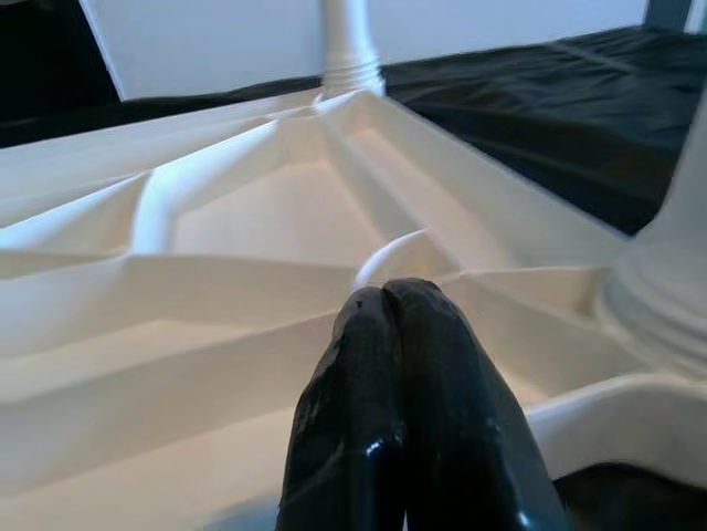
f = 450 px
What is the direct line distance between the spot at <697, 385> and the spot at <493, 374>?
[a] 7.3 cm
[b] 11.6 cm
[a]
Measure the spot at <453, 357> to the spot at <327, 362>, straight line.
1.9 cm
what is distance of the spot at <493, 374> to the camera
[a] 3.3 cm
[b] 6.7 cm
[b]
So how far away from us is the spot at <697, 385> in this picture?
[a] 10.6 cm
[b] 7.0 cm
[a]
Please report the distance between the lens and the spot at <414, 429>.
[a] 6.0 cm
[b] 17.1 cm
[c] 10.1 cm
[a]
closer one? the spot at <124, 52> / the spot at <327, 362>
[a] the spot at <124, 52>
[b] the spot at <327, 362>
[b]
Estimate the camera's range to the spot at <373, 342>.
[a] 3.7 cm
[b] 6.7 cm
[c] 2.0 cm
[b]
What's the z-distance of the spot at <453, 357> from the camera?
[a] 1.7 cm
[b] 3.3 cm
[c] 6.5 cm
[c]
